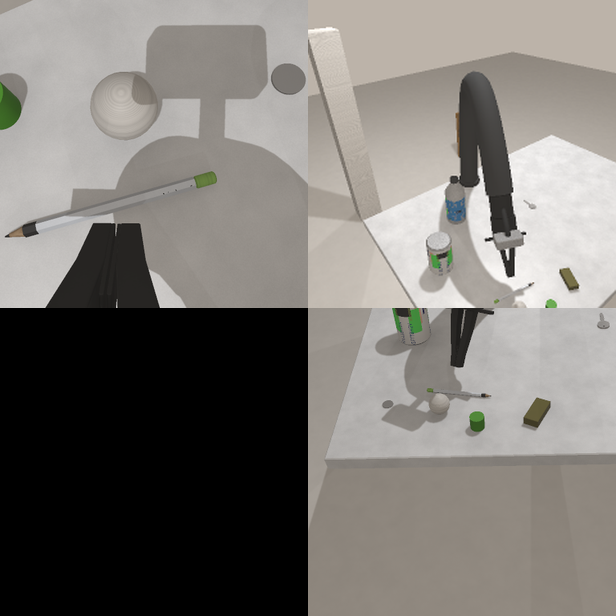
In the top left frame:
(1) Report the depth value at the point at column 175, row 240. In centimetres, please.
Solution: 18.1
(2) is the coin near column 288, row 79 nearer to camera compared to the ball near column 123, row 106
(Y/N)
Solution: N
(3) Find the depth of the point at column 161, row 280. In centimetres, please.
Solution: 17.6
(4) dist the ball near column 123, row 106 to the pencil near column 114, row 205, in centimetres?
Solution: 5.9
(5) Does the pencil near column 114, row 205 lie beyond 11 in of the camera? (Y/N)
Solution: N
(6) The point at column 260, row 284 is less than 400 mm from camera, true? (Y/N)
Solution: Y
